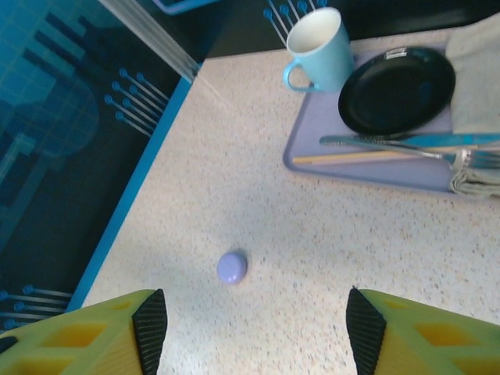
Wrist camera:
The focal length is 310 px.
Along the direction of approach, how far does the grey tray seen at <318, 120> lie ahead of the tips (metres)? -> 0.429 metres
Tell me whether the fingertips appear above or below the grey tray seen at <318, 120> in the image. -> below
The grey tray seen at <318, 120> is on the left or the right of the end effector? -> right
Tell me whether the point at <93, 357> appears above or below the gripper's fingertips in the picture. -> below
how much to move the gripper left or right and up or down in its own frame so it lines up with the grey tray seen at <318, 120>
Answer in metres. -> right by 0.106 metres, down by 0.046 metres
